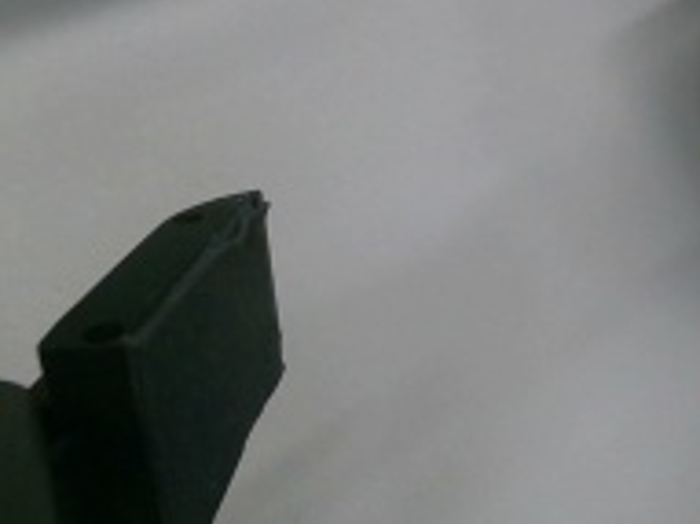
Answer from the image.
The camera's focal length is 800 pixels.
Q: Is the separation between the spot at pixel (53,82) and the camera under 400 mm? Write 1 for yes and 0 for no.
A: 1
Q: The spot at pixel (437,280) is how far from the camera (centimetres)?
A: 17.2 cm
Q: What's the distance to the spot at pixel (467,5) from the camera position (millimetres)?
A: 207 mm
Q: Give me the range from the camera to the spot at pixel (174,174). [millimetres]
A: 175 mm
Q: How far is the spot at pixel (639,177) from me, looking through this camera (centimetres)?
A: 19.0 cm
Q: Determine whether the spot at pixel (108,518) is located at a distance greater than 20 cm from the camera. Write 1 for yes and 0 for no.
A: 0
